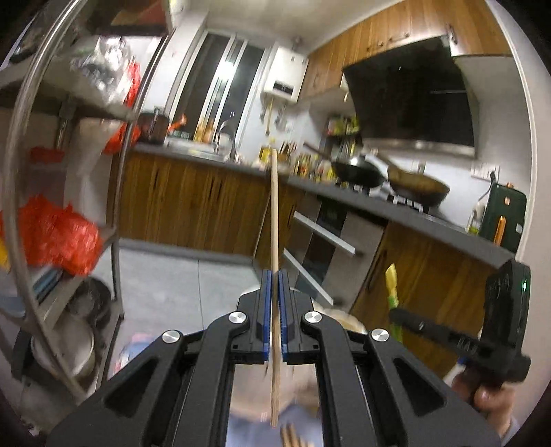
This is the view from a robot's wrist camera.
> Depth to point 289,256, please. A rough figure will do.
Roughly 1.1m
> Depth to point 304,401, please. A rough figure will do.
Roughly 0.2m
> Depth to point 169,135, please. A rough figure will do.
Roughly 1.7m
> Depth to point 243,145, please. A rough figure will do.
Roughly 1.9m
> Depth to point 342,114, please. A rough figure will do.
Roughly 1.7m
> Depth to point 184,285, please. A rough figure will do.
Roughly 1.2m
